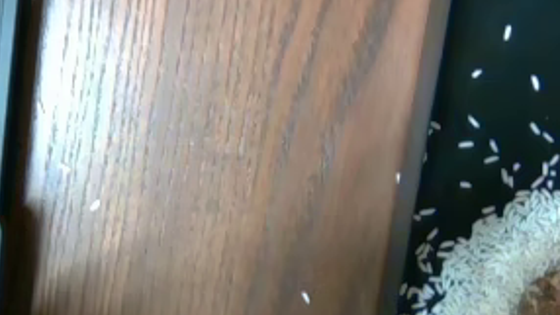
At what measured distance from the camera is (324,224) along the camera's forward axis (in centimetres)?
29.8

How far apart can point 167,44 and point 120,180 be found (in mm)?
64

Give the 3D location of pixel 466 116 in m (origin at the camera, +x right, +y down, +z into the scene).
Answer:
(0.081, -0.017, 0.299)

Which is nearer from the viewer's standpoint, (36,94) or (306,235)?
(36,94)

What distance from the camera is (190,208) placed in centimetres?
28.7

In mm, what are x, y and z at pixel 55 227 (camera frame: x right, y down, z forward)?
(-102, 32, 279)

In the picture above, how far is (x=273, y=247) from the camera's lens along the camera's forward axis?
295mm

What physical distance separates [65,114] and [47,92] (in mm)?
12

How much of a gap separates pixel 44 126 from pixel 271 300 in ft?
0.432

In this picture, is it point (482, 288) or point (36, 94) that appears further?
point (482, 288)

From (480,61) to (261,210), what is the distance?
0.376 feet

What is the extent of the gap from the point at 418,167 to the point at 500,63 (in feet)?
0.186

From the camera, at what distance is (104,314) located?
0.287 meters

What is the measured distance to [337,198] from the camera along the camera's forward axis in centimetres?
29.7

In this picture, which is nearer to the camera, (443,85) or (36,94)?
(36,94)

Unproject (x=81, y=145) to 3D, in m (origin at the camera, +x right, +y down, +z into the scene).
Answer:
(-0.089, -0.005, 0.277)

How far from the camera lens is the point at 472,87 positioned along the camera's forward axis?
297 mm

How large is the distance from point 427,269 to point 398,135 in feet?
0.207

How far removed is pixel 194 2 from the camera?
278mm

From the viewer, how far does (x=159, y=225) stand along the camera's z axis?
0.938 feet

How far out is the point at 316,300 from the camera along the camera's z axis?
30.1cm
